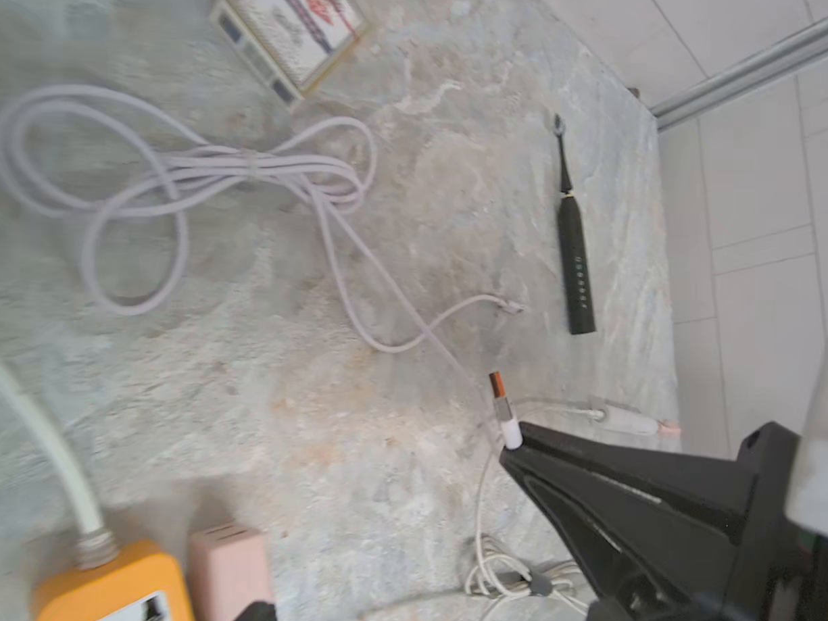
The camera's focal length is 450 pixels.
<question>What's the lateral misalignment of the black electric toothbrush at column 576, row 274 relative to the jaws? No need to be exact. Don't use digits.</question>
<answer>Right six inches.</answer>
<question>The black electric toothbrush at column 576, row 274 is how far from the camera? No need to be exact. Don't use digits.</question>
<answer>Eighteen inches.</answer>
